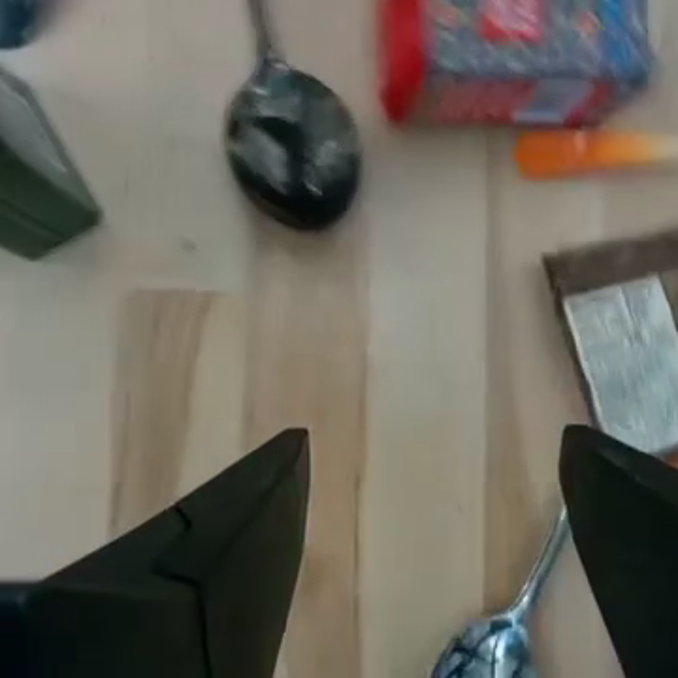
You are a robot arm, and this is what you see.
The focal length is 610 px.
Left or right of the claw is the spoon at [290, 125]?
Left.

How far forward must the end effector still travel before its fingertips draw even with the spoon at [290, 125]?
About 0.107 m.

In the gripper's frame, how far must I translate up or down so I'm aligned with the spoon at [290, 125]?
Up by 0.055 m.

